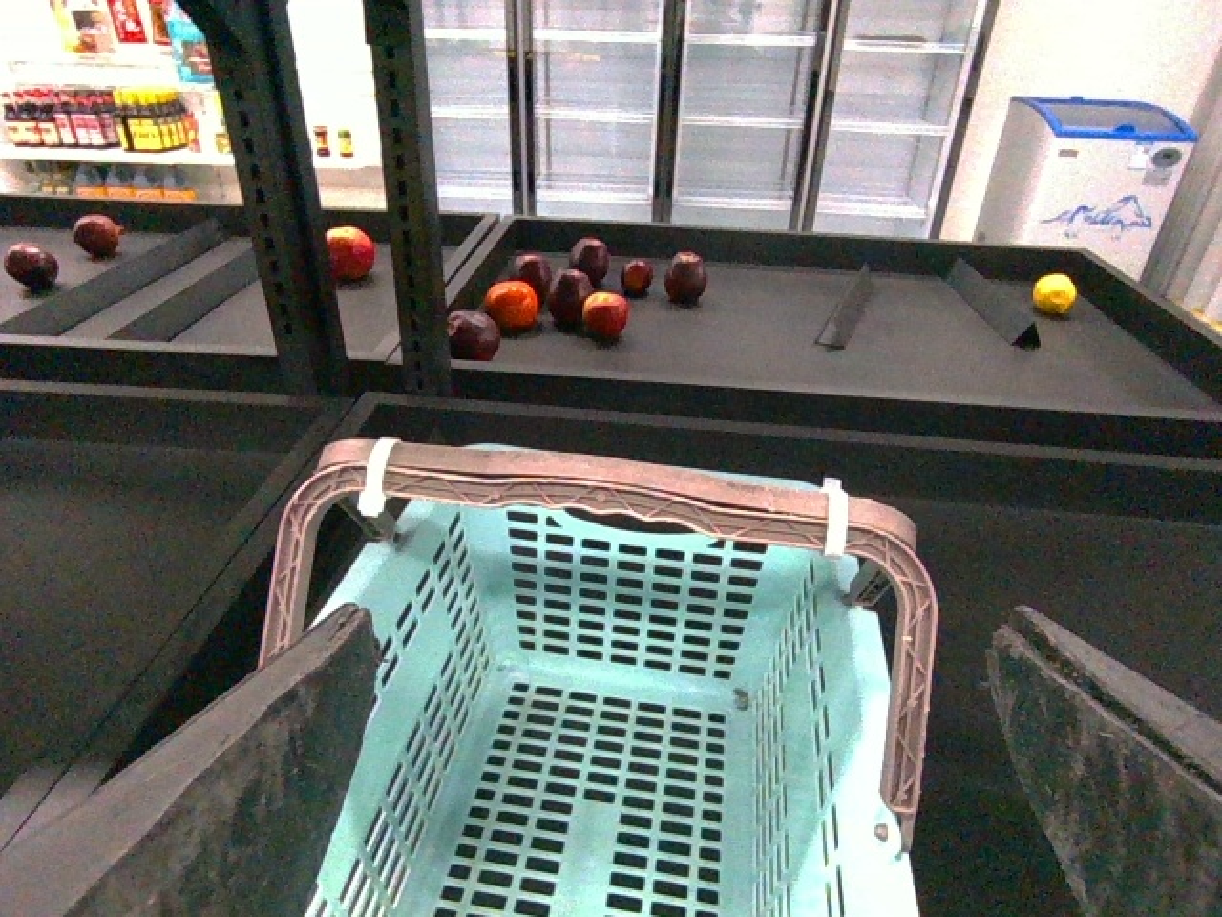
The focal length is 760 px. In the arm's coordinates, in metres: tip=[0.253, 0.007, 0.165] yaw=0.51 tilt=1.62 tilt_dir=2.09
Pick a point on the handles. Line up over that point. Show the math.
Handles: pixel (611, 491)
Going straight down, the gripper lands: below the picture
Error right in the picture ≈ -0.005 m
Error up in the picture ≈ 0.195 m
Picture right, in the arm's axes = (cos(yaw), sin(yaw)) = (cos(0.51), sin(0.51)) = (0.873, 0.488)
Picture up, in the arm's axes = (-sin(yaw), cos(yaw)) = (-0.488, 0.873)
Move = error right × picture right + error up × picture up = -0.005 × (0.873, 0.488) + 0.195 × (-0.488, 0.873) = (-0.100, 0.168) m
New position = tip + move = (0.253, 0.007) + (-0.100, 0.168) = (0.153, 0.175) m
Distance to move = √((-0.100)² + 0.168²) = 0.196 m
Lined up to begin with (within 0.02 m)? 0.196 ≥ 0.02, so no
